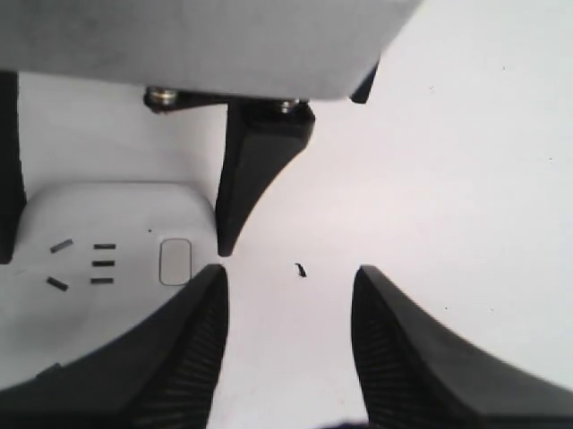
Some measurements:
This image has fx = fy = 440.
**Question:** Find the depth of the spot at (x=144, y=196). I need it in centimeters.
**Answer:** About 18.0 centimeters

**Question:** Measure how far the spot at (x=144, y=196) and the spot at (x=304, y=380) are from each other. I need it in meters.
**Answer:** About 0.103 meters

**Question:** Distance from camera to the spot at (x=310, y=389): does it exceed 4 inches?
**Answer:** Yes

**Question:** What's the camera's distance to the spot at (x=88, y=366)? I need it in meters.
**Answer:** About 0.067 meters

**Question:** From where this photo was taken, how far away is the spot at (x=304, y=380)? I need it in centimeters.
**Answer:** About 19.1 centimeters

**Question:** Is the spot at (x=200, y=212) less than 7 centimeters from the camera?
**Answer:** No

